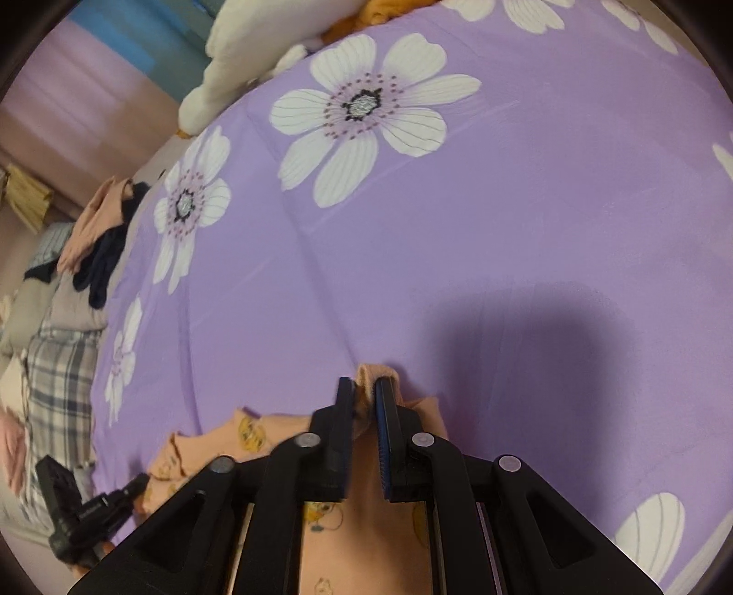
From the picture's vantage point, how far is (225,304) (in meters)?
0.23

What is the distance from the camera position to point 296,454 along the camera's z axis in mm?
72

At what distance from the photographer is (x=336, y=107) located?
25.0 cm

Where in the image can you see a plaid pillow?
(60, 380)

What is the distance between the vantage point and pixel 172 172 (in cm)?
35.2

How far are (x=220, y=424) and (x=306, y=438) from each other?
0.14 metres

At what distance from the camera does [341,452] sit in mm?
76

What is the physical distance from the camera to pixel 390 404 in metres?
0.10

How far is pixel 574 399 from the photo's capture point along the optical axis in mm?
88

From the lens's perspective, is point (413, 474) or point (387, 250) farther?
point (387, 250)

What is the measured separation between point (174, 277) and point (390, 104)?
34.6 cm

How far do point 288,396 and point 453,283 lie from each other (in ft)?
0.36

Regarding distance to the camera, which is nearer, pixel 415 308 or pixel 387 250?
pixel 415 308

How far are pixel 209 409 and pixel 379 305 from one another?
0.16 m

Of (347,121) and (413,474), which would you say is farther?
(347,121)

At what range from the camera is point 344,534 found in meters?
0.10

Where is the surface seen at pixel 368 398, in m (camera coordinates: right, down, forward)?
(0.001, 0.035, 0.116)

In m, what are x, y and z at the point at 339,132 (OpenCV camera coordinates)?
(-0.026, -0.183, 0.241)
